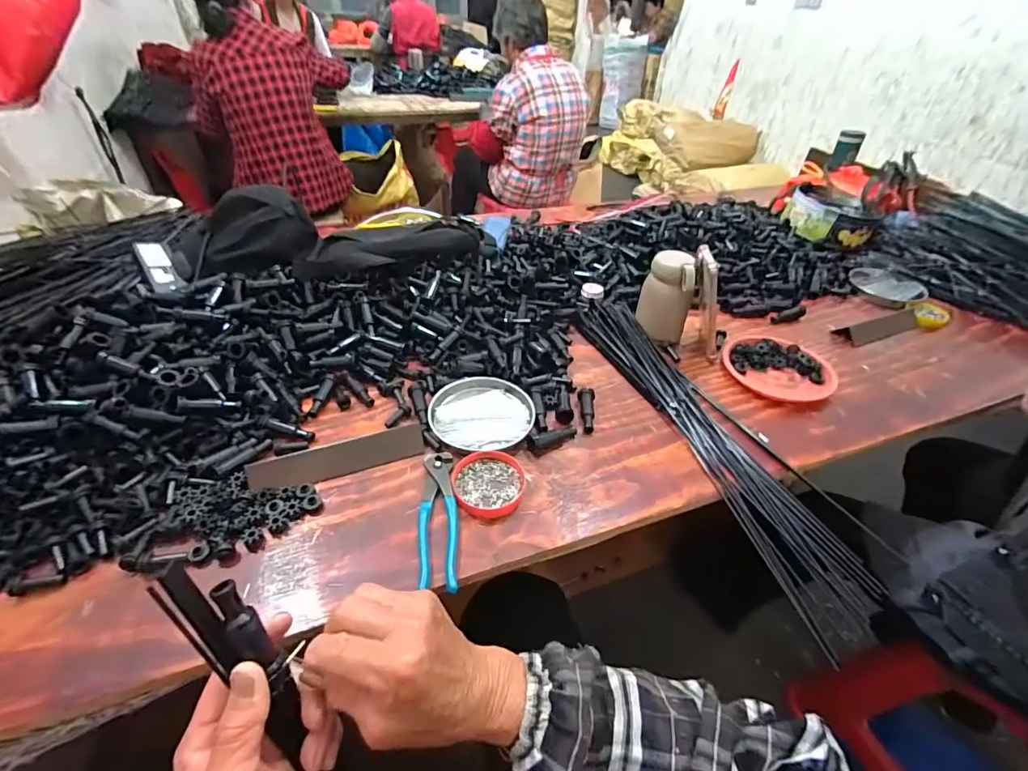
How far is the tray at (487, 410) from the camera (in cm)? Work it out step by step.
Edges: (426, 414), (535, 414)
True size across the view ≈ 14.3 cm
Apparent size = 535 - 426 = 109 px
Focal length ≈ 460 px
Depth = focal length × true size / apparent size = 460 × 14.3 / 109 = 60.3 cm
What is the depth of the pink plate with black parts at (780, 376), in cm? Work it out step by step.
Edges: (721, 353), (837, 388)
True size across the view ≈ 18.7 cm
Apparent size = √((837 - 721)² + (388 - 353)²) = 121 px
Depth = focal length × true size / apparent size = 460 × 18.7 / 121 = 71.1 cm
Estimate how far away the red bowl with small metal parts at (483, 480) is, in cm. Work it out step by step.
Edges: (451, 485), (526, 485)
True size across the view ≈ 8.6 cm
Apparent size = 526 - 451 = 75 px
Depth = focal length × true size / apparent size = 460 × 8.6 / 75 = 52.7 cm
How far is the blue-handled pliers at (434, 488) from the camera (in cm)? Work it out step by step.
Edges: (447, 453), (447, 592)
True size across the view ≈ 14.8 cm
Apparent size = 592 - 453 = 139 px
Depth = focal length × true size / apparent size = 460 × 14.8 / 139 = 49.0 cm
